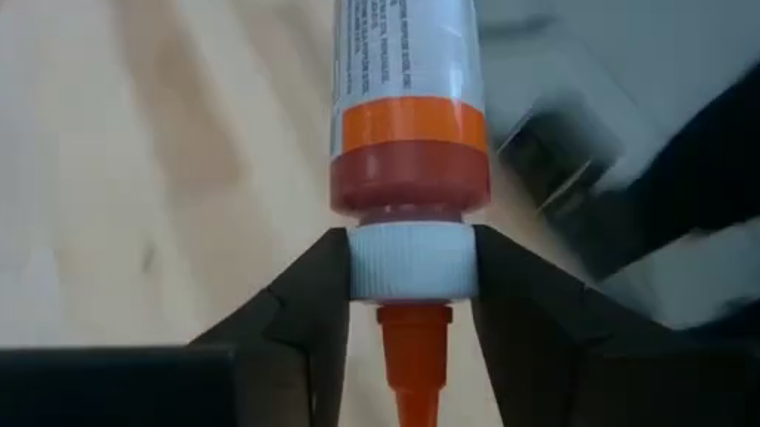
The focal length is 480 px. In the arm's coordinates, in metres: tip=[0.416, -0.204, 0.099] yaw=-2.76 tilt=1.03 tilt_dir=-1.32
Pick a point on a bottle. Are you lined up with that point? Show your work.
Bottle: at (410, 73)
Going straight down, the gripper lands at: (413, 249)
Offset right in the picture ≈ -0.009 m
Offset up in the picture ≈ 0.022 m
Picture right, in the arm's axes = (cos(yaw), sin(yaw)) = (cos(-2.76), sin(-2.76)) = (-0.928, -0.372)
Picture up, in the arm's axes = (-sin(yaw), cos(yaw)) = (0.372, -0.928)
Move = offset right × picture right + offset up × picture up = -0.009 × (-0.928, -0.372) + 0.022 × (0.372, -0.928) = (0.017, -0.017) m
Goal = tip + move = (0.416, -0.204) + (0.017, -0.017) = (0.433, -0.221) m
Length of the move = √(0.017² + (-0.017)²) = 0.024 m
Lined up (within 0.02 m)? 0.024 ≥ 0.02, so no
